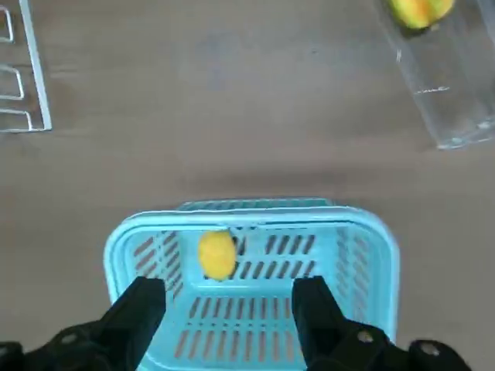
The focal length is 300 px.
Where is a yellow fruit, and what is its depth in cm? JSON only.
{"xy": [217, 246], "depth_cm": 45.8}
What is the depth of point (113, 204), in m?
0.52
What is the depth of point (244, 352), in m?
0.41
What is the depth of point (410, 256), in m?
0.49
